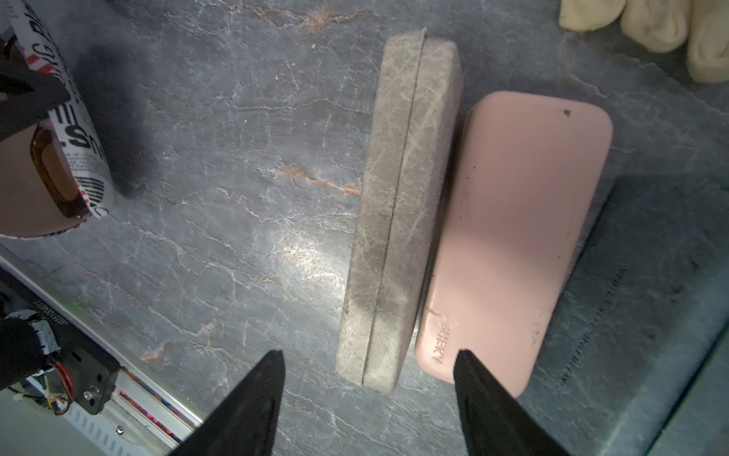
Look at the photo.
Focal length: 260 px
The segment joining the dark teal case at (631,335) and the point at (125,314) has a length of 38.9 centimetres.
The depth gap between the pink smooth case at (513,236) and the farther point at (181,44) is 6.1 centimetres.
The distance separating the point at (205,429) and the pink smooth case at (513,236) is roughly 14.7 centimetres.
When the grey marbled case at (402,198) and the point at (205,429) are compared by distance to the camera, the closer is the point at (205,429).
As the crow flies, the point at (478,85) to the grey marbled case at (402,198) is 10.0 centimetres.
When the dark teal case at (631,335) and the point at (125,314) are compared by distance to the camera, the closer is the dark teal case at (631,335).
The range from the camera to the point at (478,85) is 16.0 centimetres.
